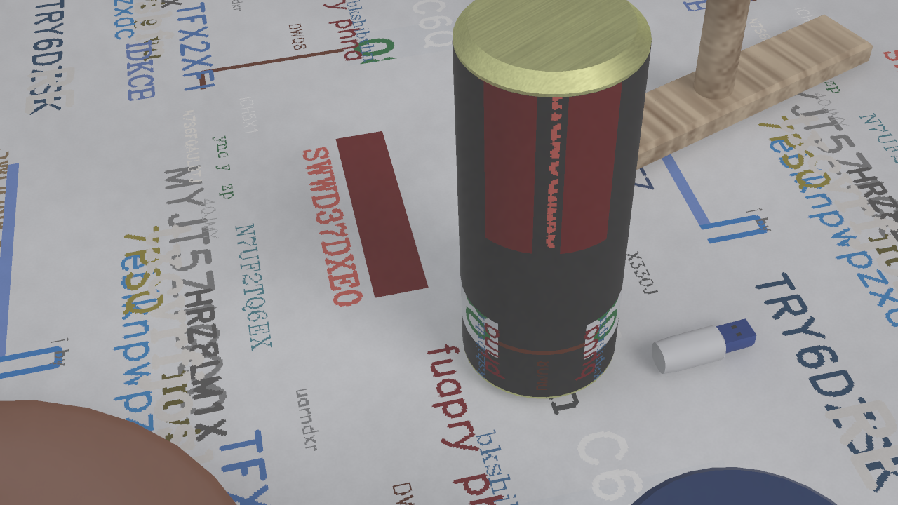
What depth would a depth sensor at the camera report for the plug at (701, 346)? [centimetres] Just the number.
37.1
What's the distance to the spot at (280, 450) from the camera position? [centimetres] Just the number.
35.9
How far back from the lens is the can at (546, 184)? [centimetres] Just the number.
29.7
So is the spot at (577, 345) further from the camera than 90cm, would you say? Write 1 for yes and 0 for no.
0
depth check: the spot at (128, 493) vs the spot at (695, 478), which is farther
spot at (128, 493)
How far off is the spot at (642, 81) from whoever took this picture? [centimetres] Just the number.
29.0
